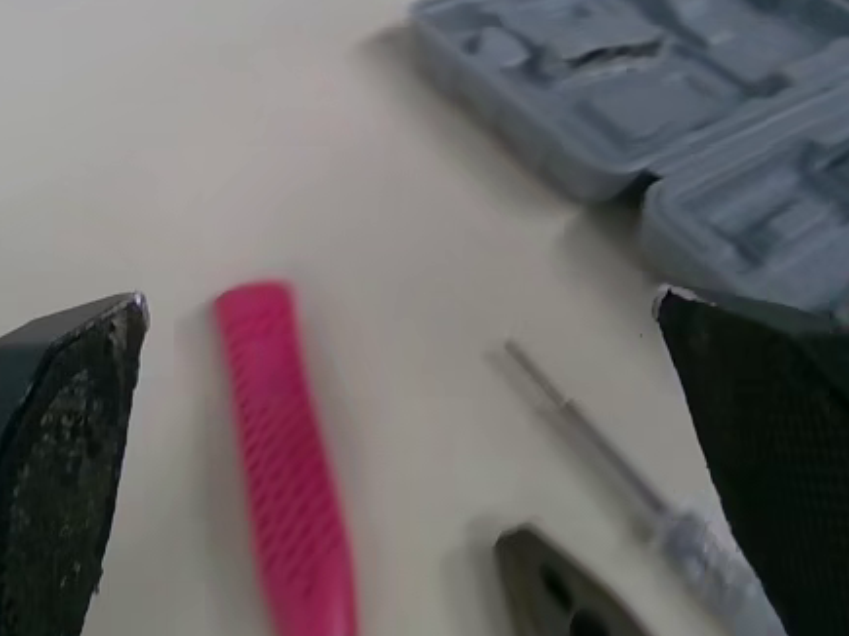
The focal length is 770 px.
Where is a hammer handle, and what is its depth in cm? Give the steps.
Position in the image: (285, 467)
Edges: (247, 505), (335, 489)
Apparent size = √((335 - 247)² + (505 - 489)²) = 89 px
Physical size ≈ 2.1 cm
Depth = focal length × physical size / apparent size = 770 × 2.1 / 89 = 18.2 cm
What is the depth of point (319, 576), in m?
0.168
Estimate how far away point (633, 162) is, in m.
0.266
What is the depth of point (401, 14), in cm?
34.9
